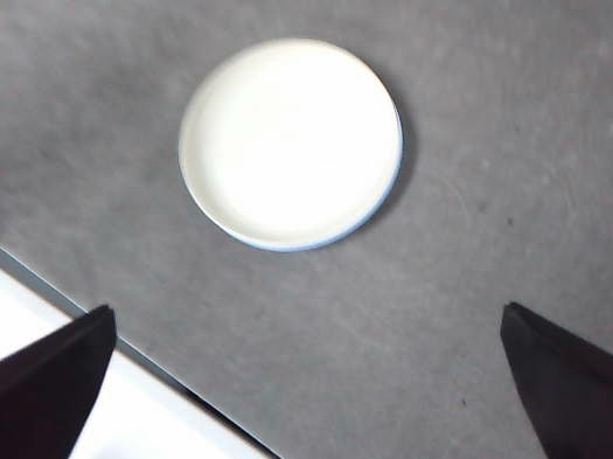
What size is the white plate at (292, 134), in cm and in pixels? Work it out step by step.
Actual size ≈ 20.3 cm
Opposite edges: (214, 220), (367, 67)
Size in pixels = √((367 - 214)² + (220 - 67)²) = 216 px
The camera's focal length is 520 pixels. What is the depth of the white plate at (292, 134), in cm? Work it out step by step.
Depth = focal length × actual size / size in pixels = 520 × 20.3 / 216 = 48.9 cm
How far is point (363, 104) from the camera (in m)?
0.49
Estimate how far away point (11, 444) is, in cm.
8.7
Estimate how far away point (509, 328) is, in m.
0.12
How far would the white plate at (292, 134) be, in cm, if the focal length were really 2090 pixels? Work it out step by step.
Depth = focal length × actual size / size in pixels = 2090 × 20.3 / 216 = 196.4 cm
